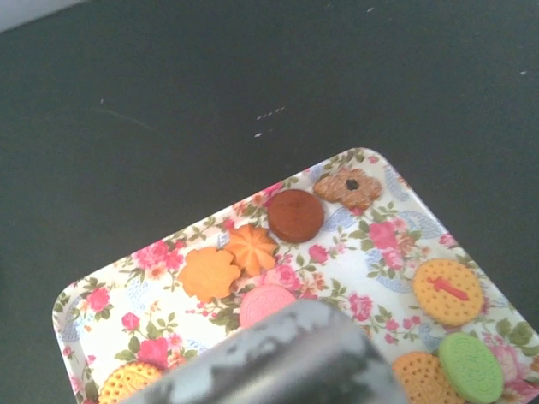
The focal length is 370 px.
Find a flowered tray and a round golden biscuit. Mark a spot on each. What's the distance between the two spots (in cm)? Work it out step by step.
Flowered tray: at (126, 316), depth ≈ 27.8 cm
Round golden biscuit: at (446, 284), depth ≈ 26.7 cm
Difference across the image ≈ 23.6 cm
Depth difference = 27.8 - 26.7 = 1.1 cm
Total distance = sqrt(difference across the image^2 + depth difference^2) = sqrt(23.6^2 + 1.1^2) = 23.6 cm
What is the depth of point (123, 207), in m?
0.322
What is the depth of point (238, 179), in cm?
33.1
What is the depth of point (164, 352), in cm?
26.6
